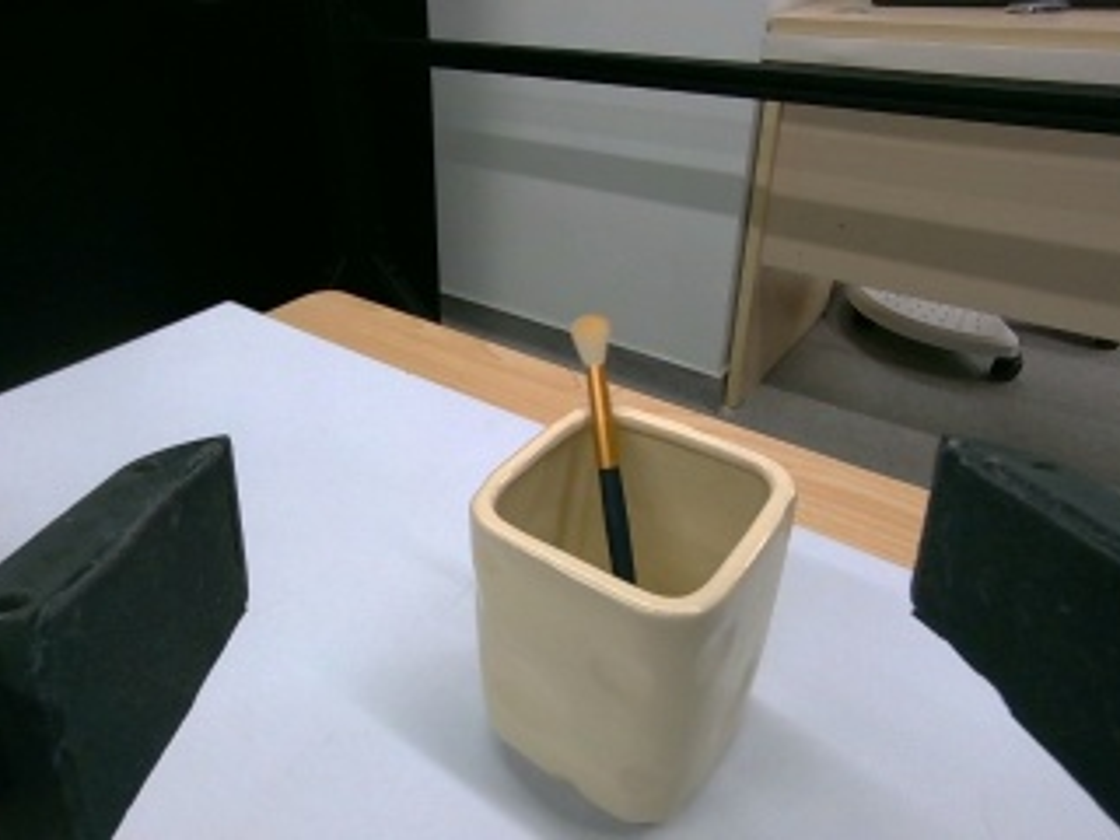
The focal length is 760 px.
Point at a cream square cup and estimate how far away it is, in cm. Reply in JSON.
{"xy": [621, 659], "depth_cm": 20.2}
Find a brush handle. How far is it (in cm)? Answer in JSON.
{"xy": [614, 505], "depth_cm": 25.0}
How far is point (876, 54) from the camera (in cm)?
110.3
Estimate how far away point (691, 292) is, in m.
1.525
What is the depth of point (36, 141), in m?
1.123
